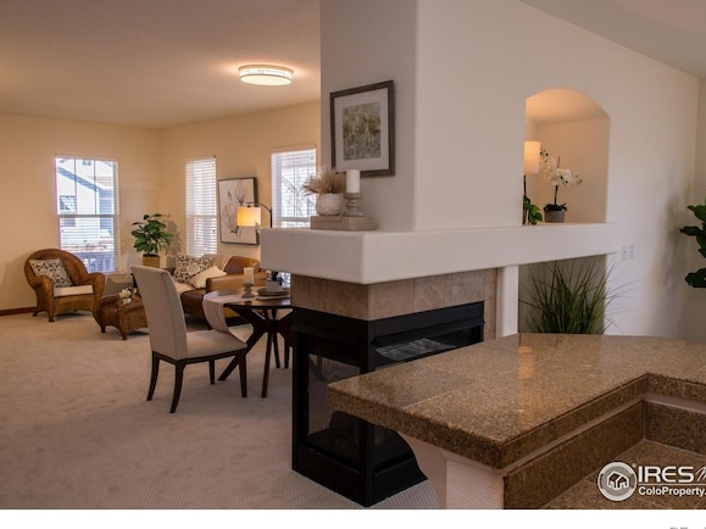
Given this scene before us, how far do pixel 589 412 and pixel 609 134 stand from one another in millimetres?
3394

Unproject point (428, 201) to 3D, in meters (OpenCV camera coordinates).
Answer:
(0.36, -0.30, 2.83)

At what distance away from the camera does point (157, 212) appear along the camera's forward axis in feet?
30.1

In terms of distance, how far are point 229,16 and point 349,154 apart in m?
1.29

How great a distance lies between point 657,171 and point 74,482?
4.56 meters

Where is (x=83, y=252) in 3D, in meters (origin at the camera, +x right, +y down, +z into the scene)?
(-3.82, -0.16, 8.50)

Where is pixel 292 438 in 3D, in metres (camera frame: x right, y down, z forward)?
(-0.34, 0.98, 3.38)

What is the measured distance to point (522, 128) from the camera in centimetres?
334

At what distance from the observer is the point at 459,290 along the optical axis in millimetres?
3071

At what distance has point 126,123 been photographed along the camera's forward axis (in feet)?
27.7

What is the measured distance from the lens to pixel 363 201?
9.88 feet

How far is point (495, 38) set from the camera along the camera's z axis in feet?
10.2

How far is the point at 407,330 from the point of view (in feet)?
9.35

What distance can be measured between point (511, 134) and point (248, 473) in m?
2.32

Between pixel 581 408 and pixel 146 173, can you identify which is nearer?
pixel 581 408

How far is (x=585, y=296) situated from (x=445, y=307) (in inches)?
57.7

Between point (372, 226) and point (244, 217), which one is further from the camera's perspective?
point (244, 217)

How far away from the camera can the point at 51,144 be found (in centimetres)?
809

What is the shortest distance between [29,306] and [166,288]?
5085 mm

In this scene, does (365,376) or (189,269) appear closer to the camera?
(365,376)

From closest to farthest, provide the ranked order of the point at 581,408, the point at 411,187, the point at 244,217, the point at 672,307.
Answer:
the point at 581,408 → the point at 411,187 → the point at 672,307 → the point at 244,217

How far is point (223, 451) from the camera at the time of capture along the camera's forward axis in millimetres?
3482

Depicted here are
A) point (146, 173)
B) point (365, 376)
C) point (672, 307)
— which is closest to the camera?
point (365, 376)
